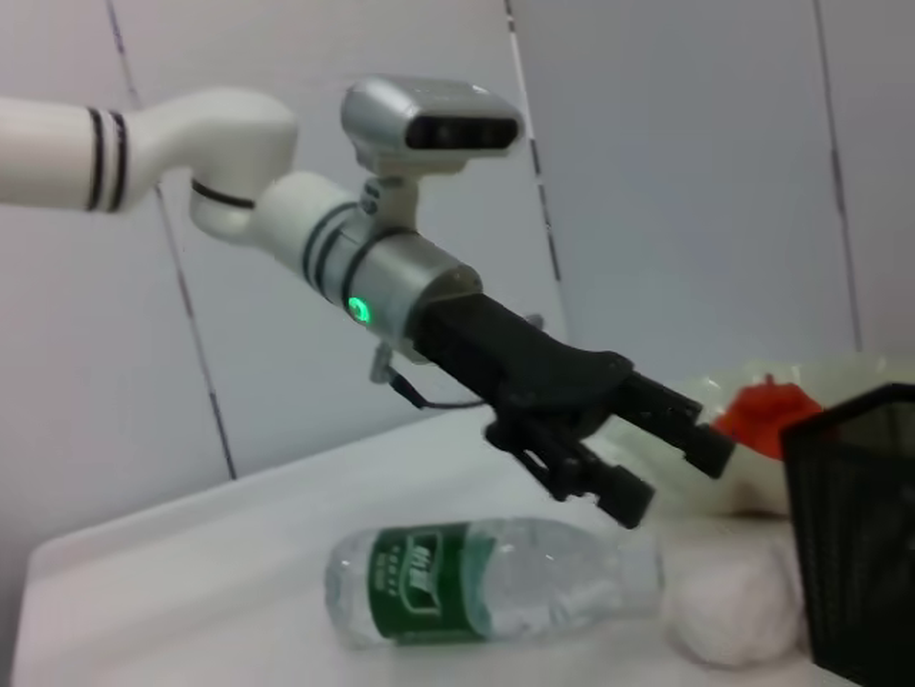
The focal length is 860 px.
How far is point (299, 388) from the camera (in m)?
0.920
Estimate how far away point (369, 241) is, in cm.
45.6
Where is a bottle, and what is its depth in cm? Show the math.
Pixel: (486, 580)
Edge pixels: (324, 591), (658, 569)
Size in the image = sqrt((658 - 324)^2 + (591 - 569)^2) = 335 px
Real size ≈ 17.5 cm
Depth = focal length * real size / size in the image = 860 * 17.5 / 335 = 44.9 cm
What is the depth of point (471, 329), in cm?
41.8
